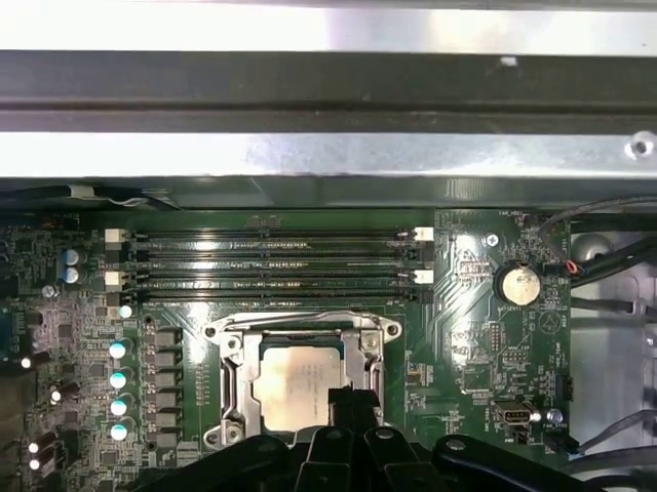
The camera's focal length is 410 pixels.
Teleop here, how wide is the round silver coin battery so I can set the jaws (millimeters)? -> approx. 23 mm
